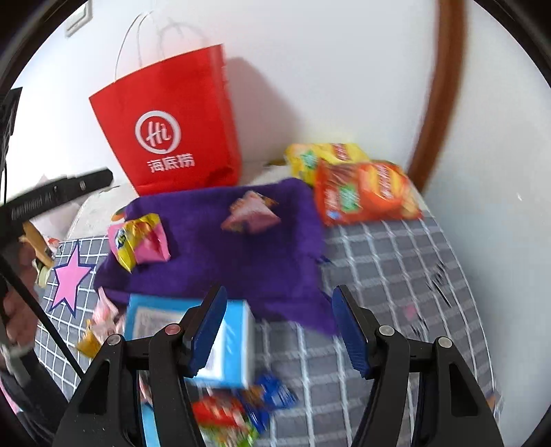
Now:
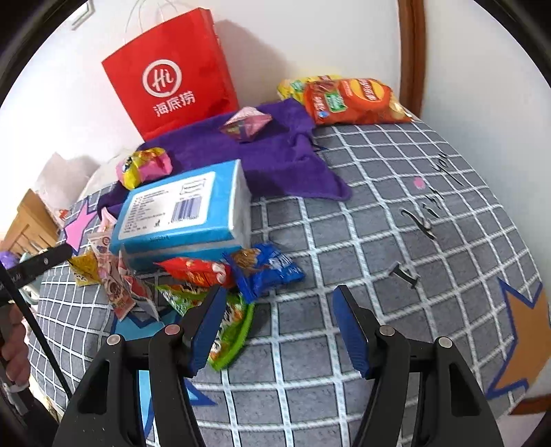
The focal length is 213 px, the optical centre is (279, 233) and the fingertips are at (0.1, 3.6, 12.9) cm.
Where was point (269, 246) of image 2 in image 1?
[272, 382]
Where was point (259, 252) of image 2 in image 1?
[264, 390]
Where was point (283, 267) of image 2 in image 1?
[281, 399]
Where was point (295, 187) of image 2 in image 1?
[296, 318]
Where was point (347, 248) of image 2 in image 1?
[334, 383]
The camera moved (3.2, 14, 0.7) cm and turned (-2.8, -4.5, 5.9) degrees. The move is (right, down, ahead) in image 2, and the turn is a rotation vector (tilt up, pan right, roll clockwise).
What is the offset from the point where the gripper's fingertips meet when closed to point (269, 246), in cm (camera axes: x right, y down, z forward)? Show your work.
Match in image 1: (272, 382)
Lens distortion: too large to triangulate
Estimated depth ≈ 19.0 cm
Right of the camera = (x - centre x) · depth / focal length = (269 - 279) · 19.0 / 213 = -0.9 cm
Down from the camera = (y - centre y) · depth / focal length = (246 - 233) · 19.0 / 213 = 1.2 cm
Offset = (right, down, depth) - fingertips = (-0.9, 1.2, 19.0) - (0.1, 3.6, 12.9) = (-1.0, -2.4, 6.1) cm
Between the fingers? no
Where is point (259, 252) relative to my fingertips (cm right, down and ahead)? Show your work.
Match in image 1: (264, 390)
Lens distortion: too large to triangulate
Estimated depth ≈ 17.8 cm
Right of the camera = (x - centre x) · depth / focal length = (259 - 279) · 17.8 / 213 = -1.7 cm
Down from the camera = (y - centre y) · depth / focal length = (252 - 233) · 17.8 / 213 = 1.6 cm
Offset = (right, down, depth) - fingertips = (-1.7, 1.6, 17.8) - (0.1, 3.6, 12.9) = (-1.8, -2.0, 4.9) cm
Between the fingers? no
